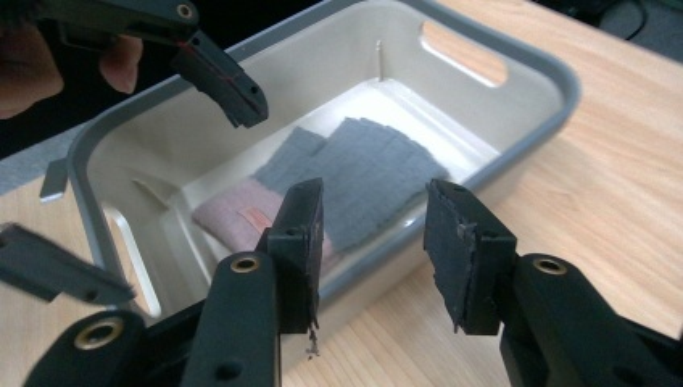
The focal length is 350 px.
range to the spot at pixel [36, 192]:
0.32 meters
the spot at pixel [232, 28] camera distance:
1.14 meters
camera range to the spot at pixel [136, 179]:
0.26 meters
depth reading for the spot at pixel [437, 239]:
0.10 meters
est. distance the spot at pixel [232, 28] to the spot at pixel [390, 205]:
1.12 meters
